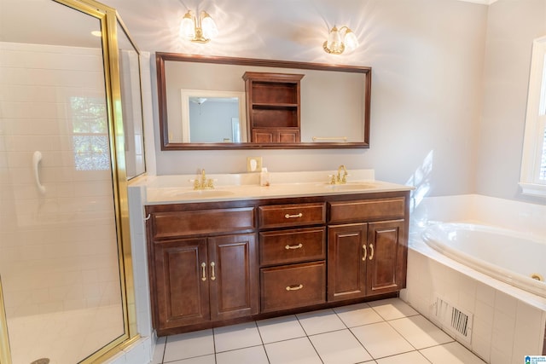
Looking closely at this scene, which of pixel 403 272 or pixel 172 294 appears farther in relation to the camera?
pixel 403 272

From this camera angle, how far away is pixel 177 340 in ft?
5.79

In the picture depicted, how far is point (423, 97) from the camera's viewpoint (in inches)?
99.0

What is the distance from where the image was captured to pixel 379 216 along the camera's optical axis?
79.2 inches

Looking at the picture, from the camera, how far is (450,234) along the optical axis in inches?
92.4

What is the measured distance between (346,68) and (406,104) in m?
0.65

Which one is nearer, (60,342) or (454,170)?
(60,342)

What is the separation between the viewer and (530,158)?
2.28 meters

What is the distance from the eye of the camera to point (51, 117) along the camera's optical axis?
1.77m

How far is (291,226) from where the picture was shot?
1842 millimetres

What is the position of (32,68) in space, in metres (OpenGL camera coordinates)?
(-1.46, 0.69, -1.73)

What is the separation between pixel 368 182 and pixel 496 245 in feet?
3.60

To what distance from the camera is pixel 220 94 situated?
6.77ft

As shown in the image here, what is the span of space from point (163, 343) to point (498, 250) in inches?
100.0

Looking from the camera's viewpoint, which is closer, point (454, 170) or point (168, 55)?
point (168, 55)

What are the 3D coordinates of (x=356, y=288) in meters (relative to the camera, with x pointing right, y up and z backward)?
(0.59, -0.75, -2.00)

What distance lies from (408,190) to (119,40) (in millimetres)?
2062

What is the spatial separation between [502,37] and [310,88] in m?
1.74

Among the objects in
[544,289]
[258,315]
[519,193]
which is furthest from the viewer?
[519,193]

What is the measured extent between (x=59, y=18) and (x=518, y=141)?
338 cm

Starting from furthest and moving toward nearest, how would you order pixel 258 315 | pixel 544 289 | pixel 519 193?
pixel 519 193, pixel 258 315, pixel 544 289

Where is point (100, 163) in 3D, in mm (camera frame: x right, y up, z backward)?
(-1027, 112, -1692)

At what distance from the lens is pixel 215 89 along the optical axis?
206 cm
